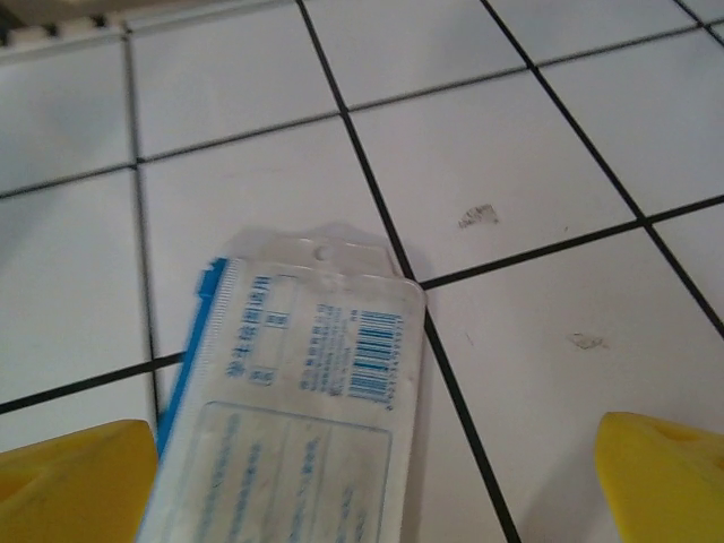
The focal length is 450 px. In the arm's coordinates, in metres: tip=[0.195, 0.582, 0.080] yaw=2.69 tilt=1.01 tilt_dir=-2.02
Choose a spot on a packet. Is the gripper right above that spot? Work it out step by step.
Packet: pixel (306, 419)
Where the gripper would land: (374, 476)
Error right in the image ≈ -0.022 m
Error up in the image ≈ 0.018 m
Image right, in the arm's axes = (cos(yaw), sin(yaw)) = (cos(2.69), sin(2.69)) = (-0.900, 0.436)
Image up, in the arm's axes = (-sin(yaw), cos(yaw)) = (-0.436, -0.900)
Move = error right × image right + error up × image up = -0.022 × (-0.900, 0.436) + 0.018 × (-0.436, -0.900) = (0.012, -0.026) m
Target = tip + move = (0.195, 0.582) + (0.012, -0.026) = (0.207, 0.556) m
Length of the move = √(0.012² + (-0.026)²) = 0.029 m
Lined up (within 0.02 m)? 0.029 ≥ 0.02, so no
